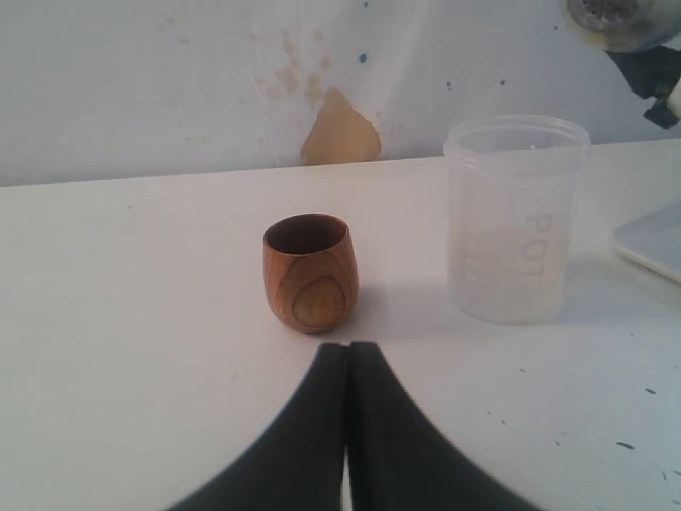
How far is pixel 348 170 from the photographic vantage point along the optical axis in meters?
0.697

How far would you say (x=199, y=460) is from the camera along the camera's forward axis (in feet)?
1.036

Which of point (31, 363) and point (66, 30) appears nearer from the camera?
point (31, 363)

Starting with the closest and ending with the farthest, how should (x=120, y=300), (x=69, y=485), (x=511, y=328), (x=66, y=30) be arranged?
(x=69, y=485)
(x=511, y=328)
(x=120, y=300)
(x=66, y=30)

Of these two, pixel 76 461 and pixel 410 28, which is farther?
pixel 410 28

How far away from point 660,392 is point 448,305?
154 millimetres

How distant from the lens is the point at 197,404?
35.5 centimetres

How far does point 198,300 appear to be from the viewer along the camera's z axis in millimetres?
458

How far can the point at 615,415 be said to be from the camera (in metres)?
0.323

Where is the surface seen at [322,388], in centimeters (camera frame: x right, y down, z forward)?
(-0.3, 2.8, 9.3)

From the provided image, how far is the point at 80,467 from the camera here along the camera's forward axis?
31.6 centimetres

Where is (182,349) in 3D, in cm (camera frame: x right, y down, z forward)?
(-12.0, 9.0, 40.4)

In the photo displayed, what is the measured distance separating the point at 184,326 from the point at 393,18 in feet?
1.476

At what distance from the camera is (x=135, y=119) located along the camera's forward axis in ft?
2.305

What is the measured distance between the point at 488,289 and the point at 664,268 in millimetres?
159

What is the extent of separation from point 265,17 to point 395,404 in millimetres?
638

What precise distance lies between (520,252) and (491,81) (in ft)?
1.275

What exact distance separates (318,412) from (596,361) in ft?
1.106

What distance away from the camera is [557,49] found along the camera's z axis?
0.674 meters

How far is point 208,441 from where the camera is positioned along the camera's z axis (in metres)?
0.328

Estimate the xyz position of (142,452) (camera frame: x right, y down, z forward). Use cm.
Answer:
(-12.0, 13.5, 32.4)

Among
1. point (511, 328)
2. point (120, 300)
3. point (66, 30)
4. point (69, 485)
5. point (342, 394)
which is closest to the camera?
point (342, 394)

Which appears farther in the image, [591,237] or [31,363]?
[591,237]
